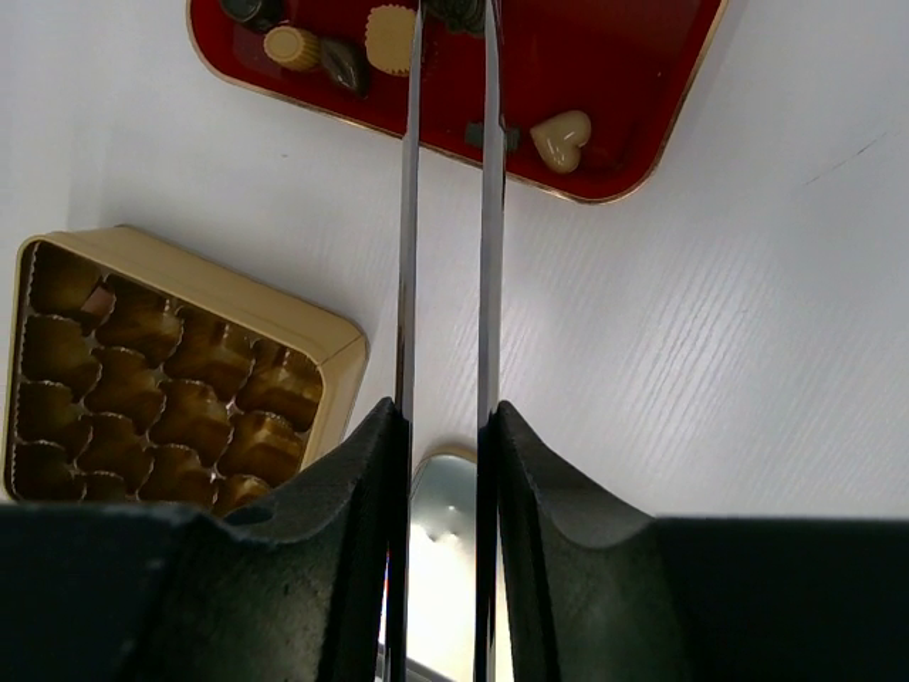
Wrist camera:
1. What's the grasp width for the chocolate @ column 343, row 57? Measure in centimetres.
Around 2.6 centimetres across.
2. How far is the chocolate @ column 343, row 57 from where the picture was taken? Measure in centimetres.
26.5 centimetres from the camera.
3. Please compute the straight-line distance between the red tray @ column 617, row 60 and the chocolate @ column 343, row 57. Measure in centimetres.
Just about 12.9 centimetres.
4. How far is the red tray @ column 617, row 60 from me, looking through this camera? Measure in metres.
Estimated at 0.252 metres.
